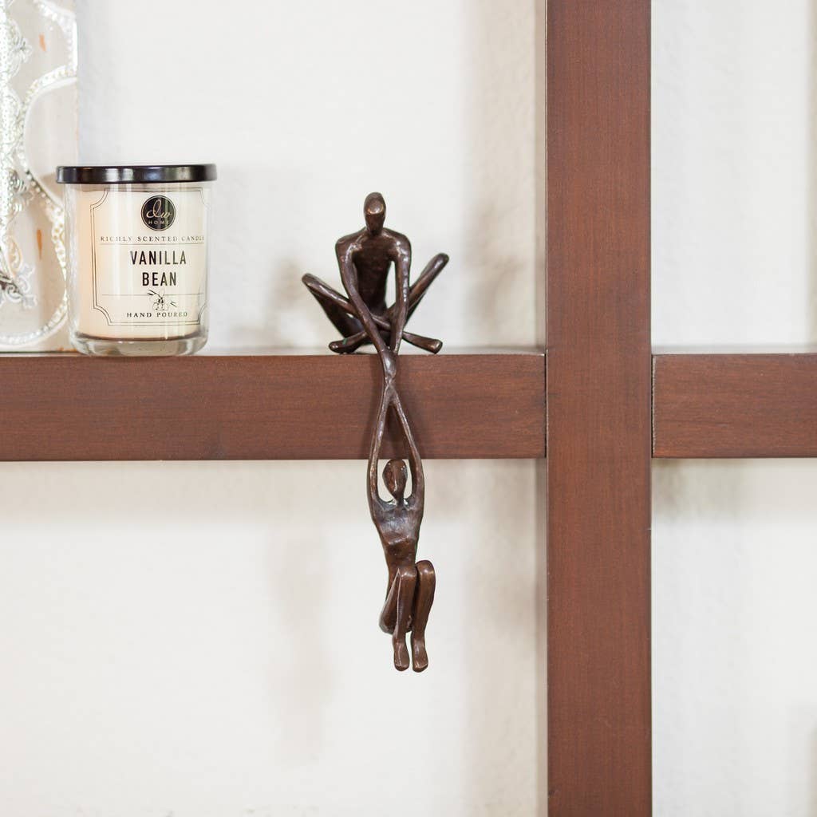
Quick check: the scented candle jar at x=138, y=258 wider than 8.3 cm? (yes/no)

No.

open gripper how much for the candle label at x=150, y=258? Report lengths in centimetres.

About 5.4 cm across.

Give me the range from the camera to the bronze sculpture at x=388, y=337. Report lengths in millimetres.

It's 745 mm away.

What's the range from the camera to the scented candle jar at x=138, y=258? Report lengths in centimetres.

71.0 cm or so.

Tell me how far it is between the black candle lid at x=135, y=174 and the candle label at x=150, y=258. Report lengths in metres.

It's about 0.039 m.

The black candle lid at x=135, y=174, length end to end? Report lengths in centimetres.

About 7.4 cm.

